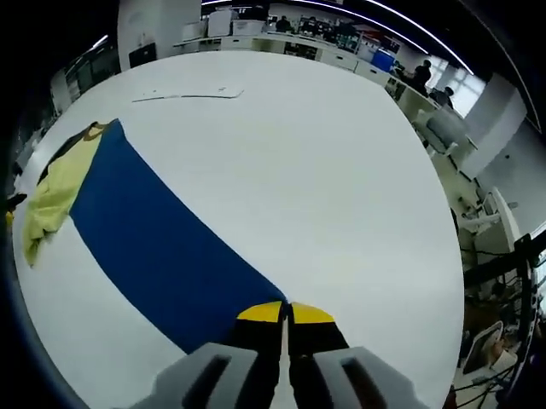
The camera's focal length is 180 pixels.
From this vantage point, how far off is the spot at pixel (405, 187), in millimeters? 224
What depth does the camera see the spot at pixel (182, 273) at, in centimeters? 12.4
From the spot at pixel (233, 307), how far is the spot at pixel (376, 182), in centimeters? 22.0
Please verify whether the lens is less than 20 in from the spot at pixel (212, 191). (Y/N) Y.
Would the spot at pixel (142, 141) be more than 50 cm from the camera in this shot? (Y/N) N.
